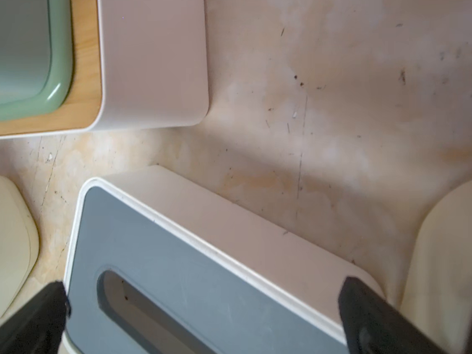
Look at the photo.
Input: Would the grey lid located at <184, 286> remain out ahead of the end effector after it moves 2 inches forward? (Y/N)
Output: N
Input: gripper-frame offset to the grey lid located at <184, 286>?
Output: 0.3 inches left, then 1.7 inches down, then 1.5 inches forward
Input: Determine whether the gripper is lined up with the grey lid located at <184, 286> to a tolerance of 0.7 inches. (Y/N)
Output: N
